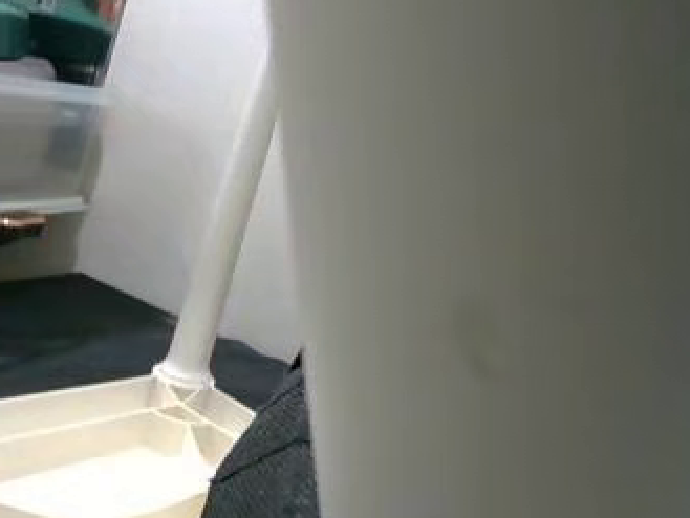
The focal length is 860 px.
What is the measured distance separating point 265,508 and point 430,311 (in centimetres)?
3.2

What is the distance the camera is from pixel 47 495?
588 millimetres

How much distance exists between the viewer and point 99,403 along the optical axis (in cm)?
68.8

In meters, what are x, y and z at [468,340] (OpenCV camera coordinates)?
(0.007, 0.005, 0.050)

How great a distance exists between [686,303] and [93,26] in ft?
3.394

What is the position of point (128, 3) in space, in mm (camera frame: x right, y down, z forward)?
(-240, -288, 982)

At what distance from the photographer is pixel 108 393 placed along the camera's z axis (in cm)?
69.5

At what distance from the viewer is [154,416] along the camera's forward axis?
70.7 cm

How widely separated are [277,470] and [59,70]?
1.014 metres

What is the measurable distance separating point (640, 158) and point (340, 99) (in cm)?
1.8

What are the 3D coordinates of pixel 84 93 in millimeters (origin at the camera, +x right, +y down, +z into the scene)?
(-280, -181, 962)

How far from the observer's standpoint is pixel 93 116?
1.008 m

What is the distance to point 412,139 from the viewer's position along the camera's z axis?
0.155ft

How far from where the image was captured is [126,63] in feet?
3.272

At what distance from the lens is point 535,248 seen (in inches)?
1.80

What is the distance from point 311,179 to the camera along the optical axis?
54mm

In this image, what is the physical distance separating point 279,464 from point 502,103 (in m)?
0.047
